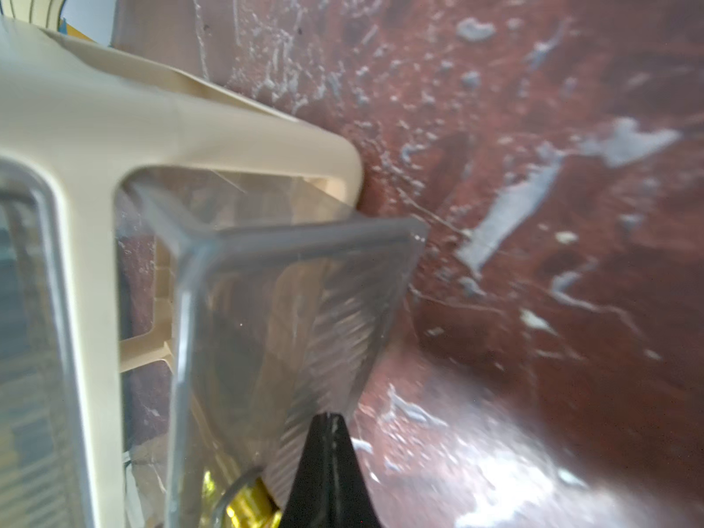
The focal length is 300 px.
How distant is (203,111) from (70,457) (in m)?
0.088

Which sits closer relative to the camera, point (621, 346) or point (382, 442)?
point (621, 346)

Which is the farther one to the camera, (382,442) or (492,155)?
(382,442)

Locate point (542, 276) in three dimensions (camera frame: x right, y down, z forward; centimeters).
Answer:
(5.0, 0.3, 8.4)

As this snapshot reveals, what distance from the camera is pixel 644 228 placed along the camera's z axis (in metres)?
0.071

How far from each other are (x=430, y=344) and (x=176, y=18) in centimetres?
25.4

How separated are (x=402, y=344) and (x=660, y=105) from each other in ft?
0.286

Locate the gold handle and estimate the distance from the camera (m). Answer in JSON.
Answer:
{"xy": [248, 503], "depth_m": 0.094}

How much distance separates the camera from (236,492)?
9.4 cm

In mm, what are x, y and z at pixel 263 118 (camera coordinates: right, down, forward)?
(-25, -37, 79)

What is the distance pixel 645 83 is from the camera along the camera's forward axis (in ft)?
0.221

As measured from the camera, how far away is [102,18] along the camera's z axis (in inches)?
11.81

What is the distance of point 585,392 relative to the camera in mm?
82

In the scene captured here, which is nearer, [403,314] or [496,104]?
[496,104]

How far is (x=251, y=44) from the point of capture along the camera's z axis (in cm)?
14.6

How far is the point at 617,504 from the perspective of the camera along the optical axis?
8.1cm

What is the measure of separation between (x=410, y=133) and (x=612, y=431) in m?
0.093

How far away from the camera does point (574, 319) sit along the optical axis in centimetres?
8.1
